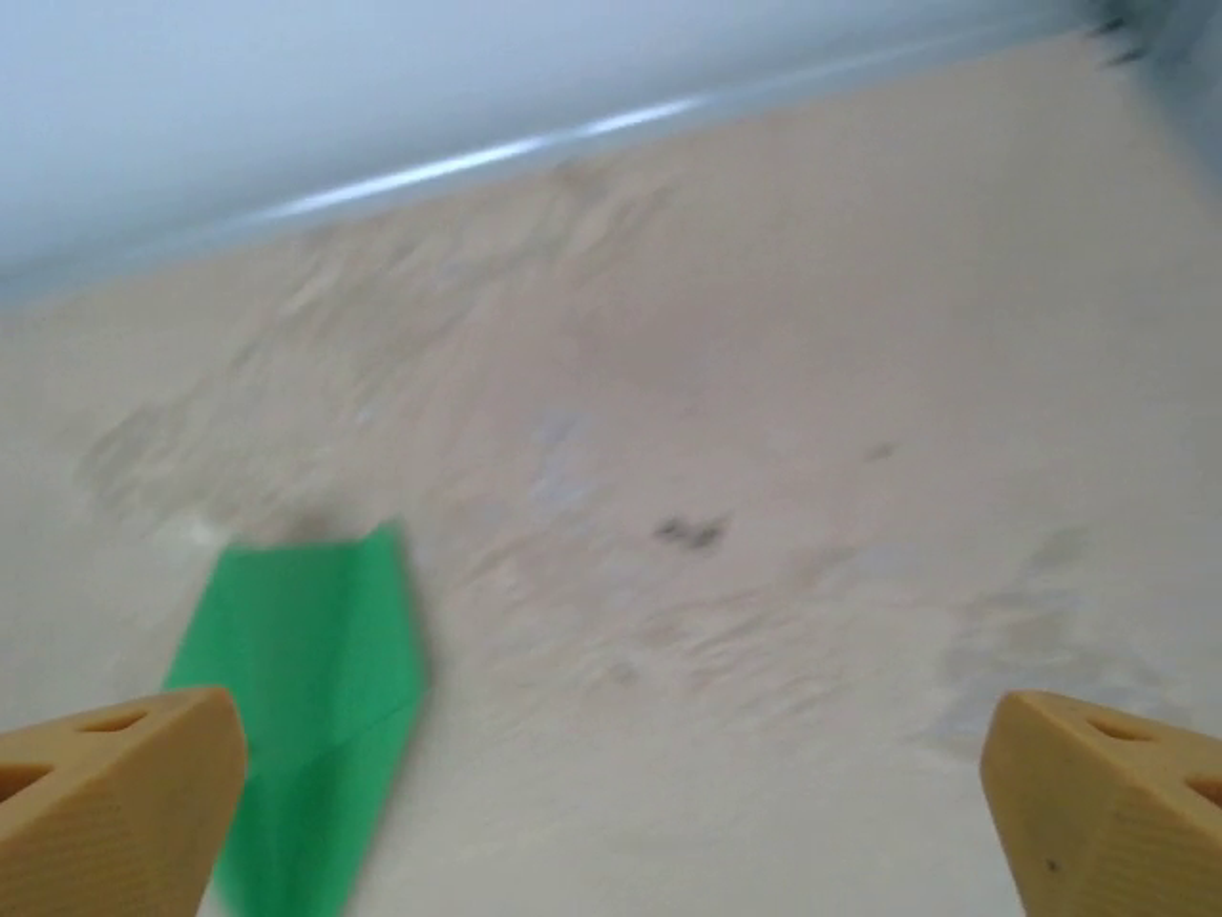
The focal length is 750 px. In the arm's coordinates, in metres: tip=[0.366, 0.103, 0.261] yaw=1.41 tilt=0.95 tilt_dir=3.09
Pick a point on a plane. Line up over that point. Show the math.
Plane: at (306, 725)
Where the gripper would land: (706, 806)
Offset right in the image: about -0.179 m
Offset up in the image: about 0.033 m
Image right, in the arm's axes = (cos(yaw), sin(yaw)) = (cos(1.41), sin(1.41)) = (0.160, 0.987)
Image up, in the arm's axes = (-sin(yaw), cos(yaw)) = (-0.987, 0.160)
Move = offset right * image right + offset up * image up = -0.179 * (0.160, 0.987) + 0.033 * (-0.987, 0.160) = (-0.061, -0.171) m
New position = tip + move = (0.366, 0.103) + (-0.061, -0.171) = (0.305, -0.068) m
Length of the move = sqrt((-0.061)^2 + (-0.171)^2) = 0.182 m
Lined up before the move (within 0.02 m)? 0.182 >= 0.02, so no
